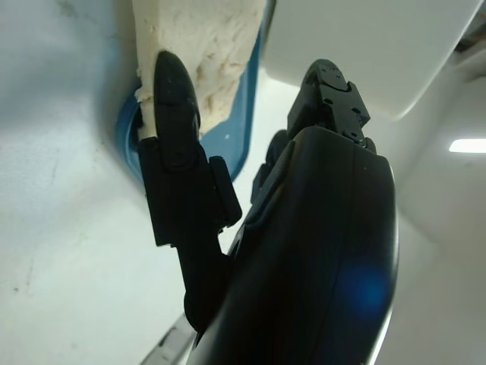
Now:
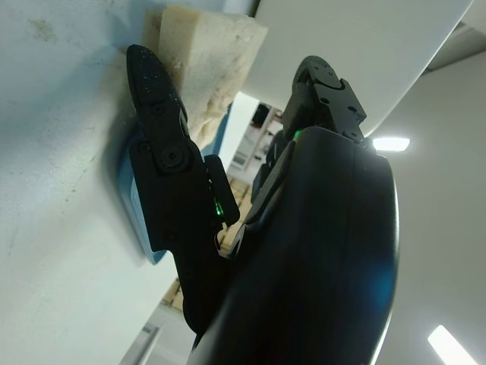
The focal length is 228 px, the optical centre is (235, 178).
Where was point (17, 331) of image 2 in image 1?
[56, 261]
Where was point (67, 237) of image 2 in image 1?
[96, 189]
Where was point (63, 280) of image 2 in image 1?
[96, 228]
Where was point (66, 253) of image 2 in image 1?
[97, 204]
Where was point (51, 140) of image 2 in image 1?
[75, 100]
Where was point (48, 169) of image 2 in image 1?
[74, 125]
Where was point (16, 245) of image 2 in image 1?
[53, 183]
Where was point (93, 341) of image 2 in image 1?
[130, 302]
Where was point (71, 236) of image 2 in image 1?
[99, 189]
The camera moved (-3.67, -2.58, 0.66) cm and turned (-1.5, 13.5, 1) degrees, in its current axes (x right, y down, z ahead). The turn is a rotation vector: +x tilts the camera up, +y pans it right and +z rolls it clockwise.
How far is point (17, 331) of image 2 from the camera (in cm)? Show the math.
In image 1: (56, 261)
Lens distortion: too large to triangulate
Depth by eye ≈ 11.5 cm
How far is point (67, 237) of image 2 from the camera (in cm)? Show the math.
In image 1: (96, 189)
Lens distortion: small
Without the rotation = (96, 189) rotated by (1.5, -13.5, -1) degrees = (9, 188)
Parallax in x = 9 - 67 = -58 px
Pixels from centre = 9 - 235 = -226 px
Depth = (focal length * move right - pixels from centre * move ahead) / parallax = (228 * (-3.67) - (-226) * 0.66) / (-58) = (-836.76 - (-149.16)) / (-58) = -687.6 / (-58) = 11.9 cm
